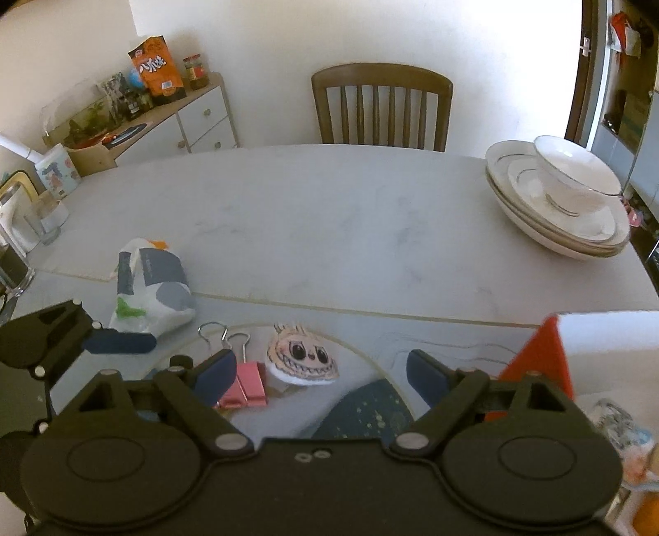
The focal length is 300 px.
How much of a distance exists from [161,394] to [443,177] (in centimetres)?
39.3

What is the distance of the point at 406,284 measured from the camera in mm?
262

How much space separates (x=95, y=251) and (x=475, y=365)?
48.6 cm

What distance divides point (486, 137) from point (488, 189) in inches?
31.12

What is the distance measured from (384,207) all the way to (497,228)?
0.130 meters

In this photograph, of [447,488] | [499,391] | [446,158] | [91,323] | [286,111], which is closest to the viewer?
[447,488]

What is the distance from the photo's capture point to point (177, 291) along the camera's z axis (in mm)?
250

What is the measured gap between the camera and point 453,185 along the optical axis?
351 millimetres

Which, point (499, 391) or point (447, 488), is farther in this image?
point (499, 391)

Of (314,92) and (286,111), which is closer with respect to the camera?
(314,92)

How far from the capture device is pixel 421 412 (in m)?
0.189

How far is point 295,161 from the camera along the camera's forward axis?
1.398 ft

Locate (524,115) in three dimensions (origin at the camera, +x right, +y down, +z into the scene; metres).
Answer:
(0.712, -0.583, 0.789)

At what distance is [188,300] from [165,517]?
241 mm

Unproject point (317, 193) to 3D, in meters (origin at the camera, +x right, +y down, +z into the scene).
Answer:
(-0.007, -0.106, 0.363)

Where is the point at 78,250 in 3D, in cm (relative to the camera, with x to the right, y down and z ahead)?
(-38.6, -4.8, 37.0)

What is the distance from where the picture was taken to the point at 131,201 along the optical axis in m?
0.434

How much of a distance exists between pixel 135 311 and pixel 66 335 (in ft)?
0.243

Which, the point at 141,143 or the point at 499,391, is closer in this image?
the point at 499,391

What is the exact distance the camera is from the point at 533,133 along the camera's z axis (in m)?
0.827

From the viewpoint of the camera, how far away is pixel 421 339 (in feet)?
0.741

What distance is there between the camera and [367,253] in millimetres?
291

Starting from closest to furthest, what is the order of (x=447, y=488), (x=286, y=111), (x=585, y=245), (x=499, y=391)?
(x=447, y=488) → (x=499, y=391) → (x=585, y=245) → (x=286, y=111)
